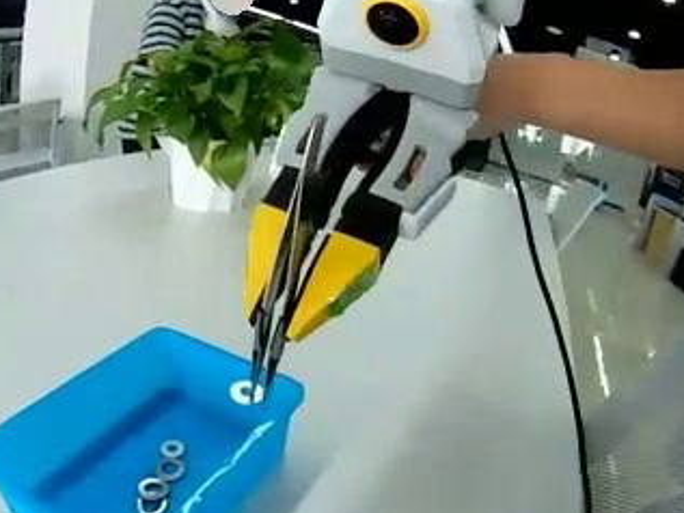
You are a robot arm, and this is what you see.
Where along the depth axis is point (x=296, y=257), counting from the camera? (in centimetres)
18.6
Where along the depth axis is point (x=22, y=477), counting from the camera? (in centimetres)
18.9
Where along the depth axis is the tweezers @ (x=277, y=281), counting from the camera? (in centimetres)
18.1
